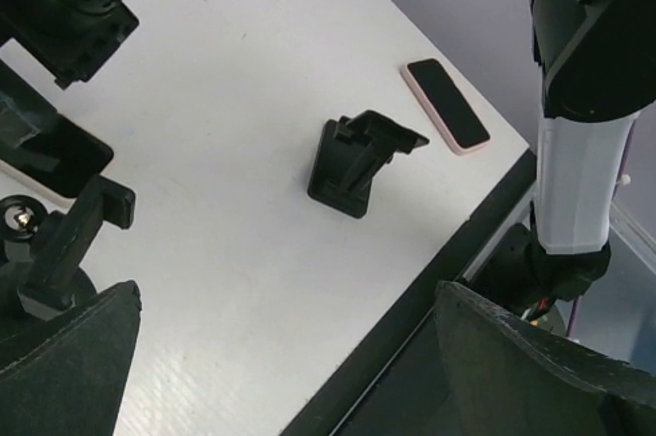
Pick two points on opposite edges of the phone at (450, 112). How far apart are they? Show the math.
True size ≈ 14.9 cm
Opposite edges: (417, 62), (476, 150)
Apparent size = sqrt((476 - 417)^2 + (150 - 62)^2) = 106 px
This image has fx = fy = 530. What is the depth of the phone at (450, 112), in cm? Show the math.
Distance from the camera = focal length * true size / apparent size = 530 * 14.9 / 106 = 74.5 cm
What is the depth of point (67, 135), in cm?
47.2
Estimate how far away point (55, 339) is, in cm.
10.0
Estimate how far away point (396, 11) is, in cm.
78.6
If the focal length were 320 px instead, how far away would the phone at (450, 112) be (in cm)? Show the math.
Distance from the camera = focal length * true size / apparent size = 320 * 14.9 / 106 = 45.0 cm
